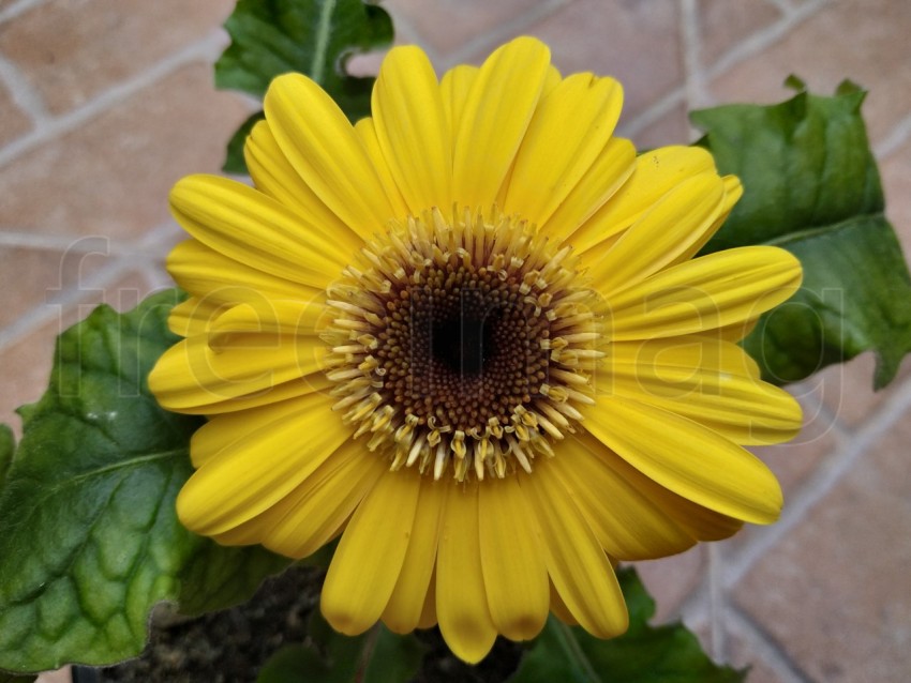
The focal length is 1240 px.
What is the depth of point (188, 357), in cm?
18.1
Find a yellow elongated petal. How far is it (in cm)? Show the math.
Position in the image: (706, 395)
Opposite edges: (606, 365), (801, 421)
Apparent span = √((801 − 606)² + (421 − 365)²) = 203 px
Physical span ≈ 3.0 cm
Depth = focal length × physical span ÷ apparent span = 1240 × 3.0 ÷ 203 = 18.3 cm
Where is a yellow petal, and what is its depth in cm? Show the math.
Position in the image: (687, 457)
Opposite edges: (586, 408), (779, 509)
Apparent span = √((779 − 586)² + (509 − 408)²) = 218 px
Physical span ≈ 3.1 cm
Depth = focal length × physical span ÷ apparent span = 1240 × 3.1 ÷ 218 = 17.6 cm
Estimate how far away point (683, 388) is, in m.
0.183
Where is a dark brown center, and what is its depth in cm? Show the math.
Position in the image: (462, 347)
Opposite edges: (378, 340), (546, 355)
Apparent span = √((546 − 378)² + (355 − 340)²) = 169 px
Physical span ≈ 2.7 cm
Depth = focal length × physical span ÷ apparent span = 1240 × 2.7 ÷ 169 = 19.8 cm
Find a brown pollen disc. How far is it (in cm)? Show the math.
Position in the image: (461, 344)
Opposite edges: (330, 327), (596, 361)
Apparent span = √((596 − 330)² + (361 − 327)²) = 268 px
Physical span ≈ 4.2 cm
Depth = focal length × physical span ÷ apparent span = 1240 × 4.2 ÷ 268 = 19.4 cm
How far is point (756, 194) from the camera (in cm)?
22.6
